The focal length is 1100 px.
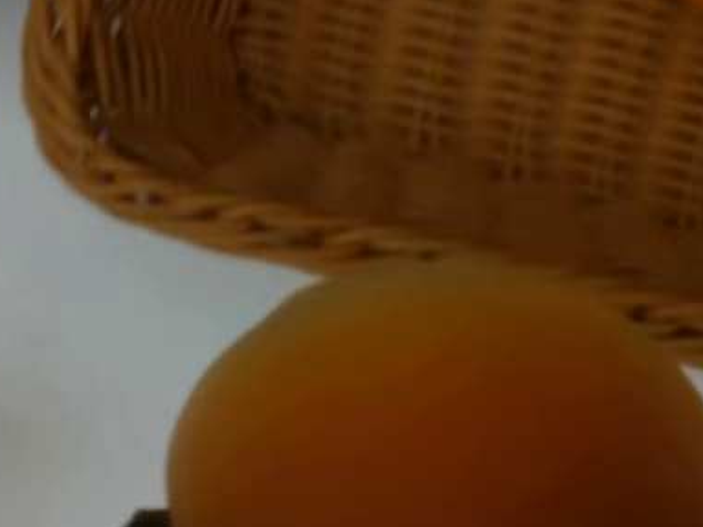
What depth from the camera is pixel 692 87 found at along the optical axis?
0.979ft

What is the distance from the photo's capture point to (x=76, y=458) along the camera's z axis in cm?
32.4

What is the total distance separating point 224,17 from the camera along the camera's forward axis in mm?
289

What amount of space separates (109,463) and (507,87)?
0.156m

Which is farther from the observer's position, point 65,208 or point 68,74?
point 65,208

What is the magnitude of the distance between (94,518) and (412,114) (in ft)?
0.483

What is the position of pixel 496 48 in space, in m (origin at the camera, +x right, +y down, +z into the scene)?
(0.039, -0.058, 0.297)

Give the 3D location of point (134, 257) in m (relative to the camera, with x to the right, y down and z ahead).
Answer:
(-0.063, -0.002, 0.328)

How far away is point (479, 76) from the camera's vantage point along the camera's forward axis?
0.297m

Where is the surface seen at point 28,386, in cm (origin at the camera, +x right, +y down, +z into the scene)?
(-9.3, 3.5, 32.5)

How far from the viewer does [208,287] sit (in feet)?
1.075

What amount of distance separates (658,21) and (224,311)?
147 millimetres

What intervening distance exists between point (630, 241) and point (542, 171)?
3.4 cm

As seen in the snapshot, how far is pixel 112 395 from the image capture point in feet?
1.068

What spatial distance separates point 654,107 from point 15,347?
0.193 meters

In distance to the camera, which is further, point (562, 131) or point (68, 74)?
point (562, 131)

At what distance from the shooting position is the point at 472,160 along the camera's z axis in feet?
0.965

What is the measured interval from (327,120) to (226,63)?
3.0 cm

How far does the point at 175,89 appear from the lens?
0.270m

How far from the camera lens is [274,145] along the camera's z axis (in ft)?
0.917
